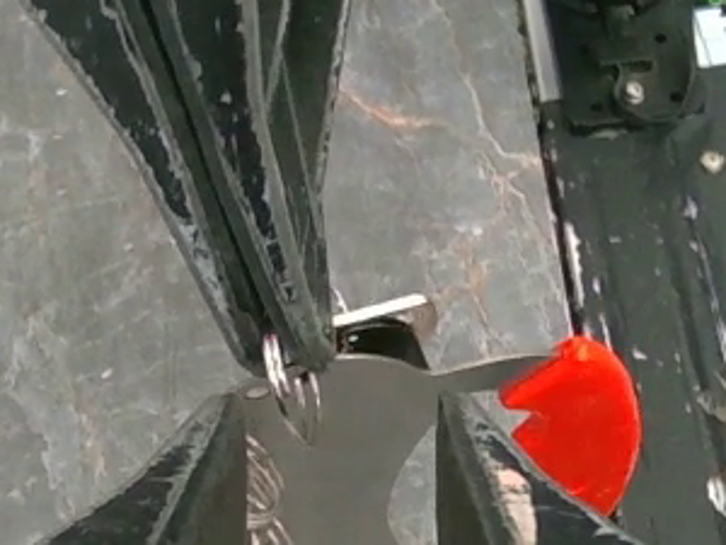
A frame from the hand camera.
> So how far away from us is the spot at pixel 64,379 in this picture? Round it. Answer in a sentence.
It's about 51 centimeters away.
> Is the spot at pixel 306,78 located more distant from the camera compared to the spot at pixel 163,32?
yep
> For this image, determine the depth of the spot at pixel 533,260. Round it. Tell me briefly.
Close to 51 centimeters.
